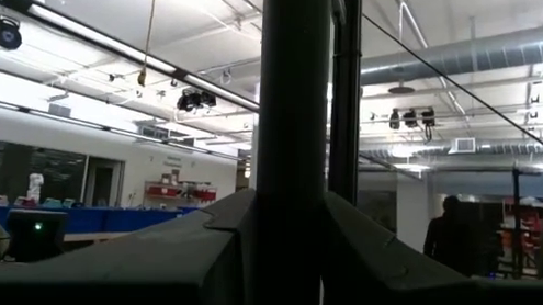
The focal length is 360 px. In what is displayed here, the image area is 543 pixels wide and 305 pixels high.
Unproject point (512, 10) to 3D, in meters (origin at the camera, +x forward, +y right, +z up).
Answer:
(3.162, 2.089, 1.234)

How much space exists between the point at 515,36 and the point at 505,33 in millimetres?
417

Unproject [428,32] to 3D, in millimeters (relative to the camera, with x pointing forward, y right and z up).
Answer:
(3560, 1540, 1185)

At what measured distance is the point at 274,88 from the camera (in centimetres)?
9.8

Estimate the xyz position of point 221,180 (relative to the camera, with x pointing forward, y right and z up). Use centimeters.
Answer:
(558.6, -80.2, -43.8)

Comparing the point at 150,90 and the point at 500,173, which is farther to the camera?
the point at 150,90

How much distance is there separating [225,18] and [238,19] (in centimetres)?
13.1

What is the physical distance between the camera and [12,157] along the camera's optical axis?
4865 mm

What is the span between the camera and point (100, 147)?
5.414m

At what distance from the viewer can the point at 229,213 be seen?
8.2cm

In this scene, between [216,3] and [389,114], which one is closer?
[216,3]

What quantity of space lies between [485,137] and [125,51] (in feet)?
15.526

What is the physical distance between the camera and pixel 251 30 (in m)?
3.684

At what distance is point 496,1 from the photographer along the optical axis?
307.3 centimetres

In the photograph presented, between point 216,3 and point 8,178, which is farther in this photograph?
point 8,178

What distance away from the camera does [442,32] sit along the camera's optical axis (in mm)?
3543

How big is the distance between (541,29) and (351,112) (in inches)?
133.03

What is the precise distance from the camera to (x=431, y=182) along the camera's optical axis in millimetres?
4999

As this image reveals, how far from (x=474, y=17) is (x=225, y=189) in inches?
152.57

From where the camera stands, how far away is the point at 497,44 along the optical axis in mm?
3166

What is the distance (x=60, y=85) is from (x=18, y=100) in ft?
2.041
